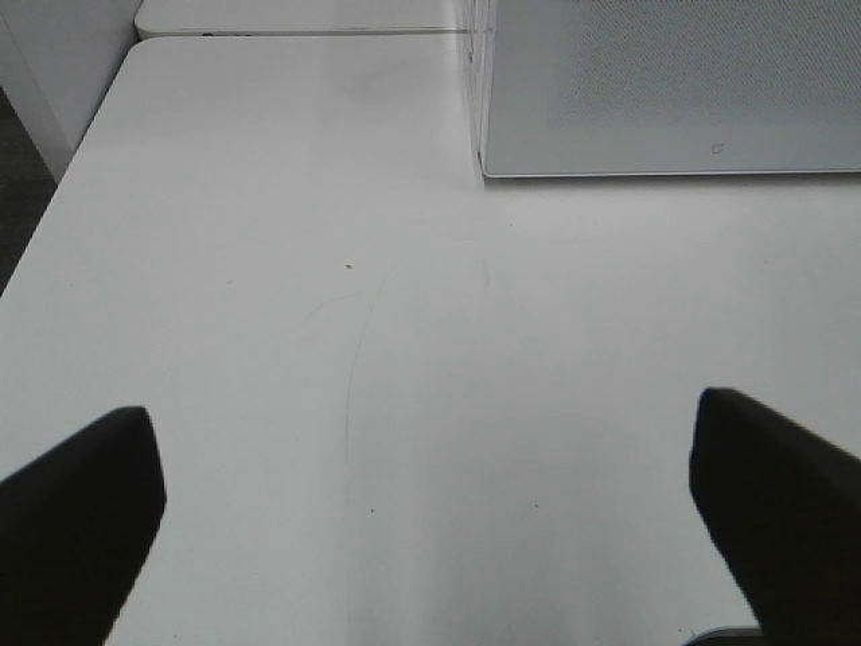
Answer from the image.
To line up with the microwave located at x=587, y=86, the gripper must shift right.
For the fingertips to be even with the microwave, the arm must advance 376 millimetres.
